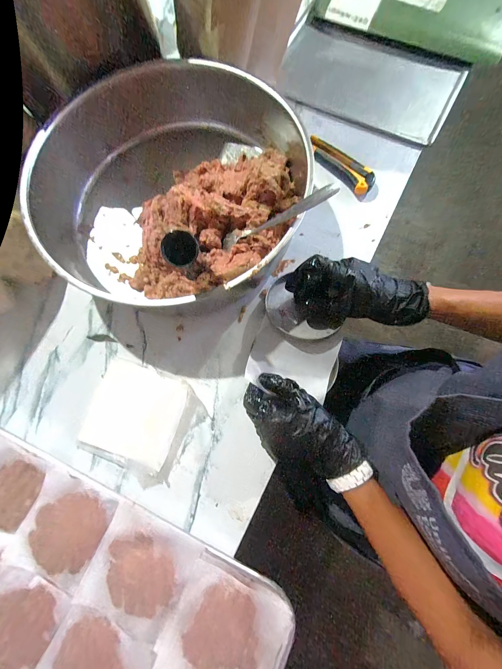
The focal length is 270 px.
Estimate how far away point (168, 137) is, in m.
0.338
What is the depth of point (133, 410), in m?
0.360
